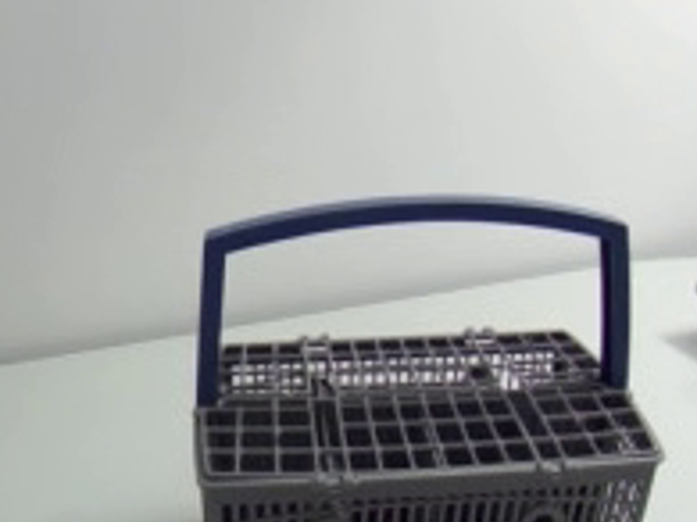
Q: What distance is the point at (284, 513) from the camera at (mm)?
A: 341
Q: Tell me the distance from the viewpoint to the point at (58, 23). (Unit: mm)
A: 671
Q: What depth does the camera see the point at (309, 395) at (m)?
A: 0.402
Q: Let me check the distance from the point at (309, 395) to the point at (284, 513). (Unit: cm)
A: 7.5
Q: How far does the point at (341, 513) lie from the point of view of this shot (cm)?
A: 34.4
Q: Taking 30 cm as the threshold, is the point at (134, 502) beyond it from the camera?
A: yes
